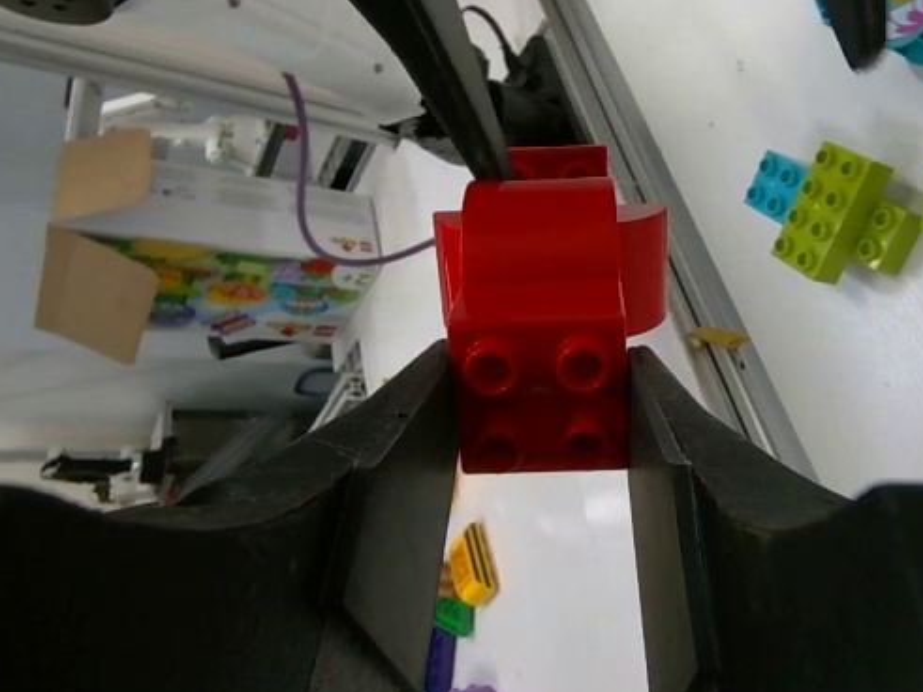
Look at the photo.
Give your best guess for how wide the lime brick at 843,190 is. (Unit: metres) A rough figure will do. 0.03 m, roughly.
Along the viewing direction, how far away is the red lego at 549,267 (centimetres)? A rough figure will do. Maybe 14 cm.
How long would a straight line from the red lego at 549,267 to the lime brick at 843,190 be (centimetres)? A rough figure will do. About 25 cm, straight-line.
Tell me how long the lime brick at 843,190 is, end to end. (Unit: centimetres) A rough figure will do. Looks like 6 cm.
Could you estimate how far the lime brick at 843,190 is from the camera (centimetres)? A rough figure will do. Estimated at 35 cm.
